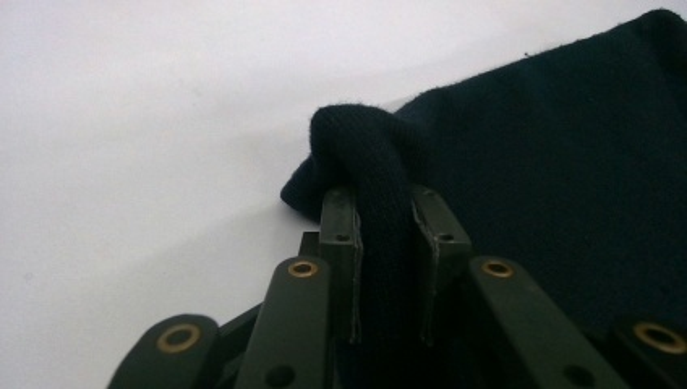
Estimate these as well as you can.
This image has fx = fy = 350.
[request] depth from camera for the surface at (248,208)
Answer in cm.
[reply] ~11.3cm
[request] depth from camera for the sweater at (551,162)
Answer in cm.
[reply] ~12.9cm
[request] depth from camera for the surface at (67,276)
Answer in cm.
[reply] ~9.2cm
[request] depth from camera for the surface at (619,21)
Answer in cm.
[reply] ~26.1cm
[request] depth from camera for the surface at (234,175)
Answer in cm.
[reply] ~11.9cm
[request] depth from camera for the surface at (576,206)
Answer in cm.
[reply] ~11.7cm
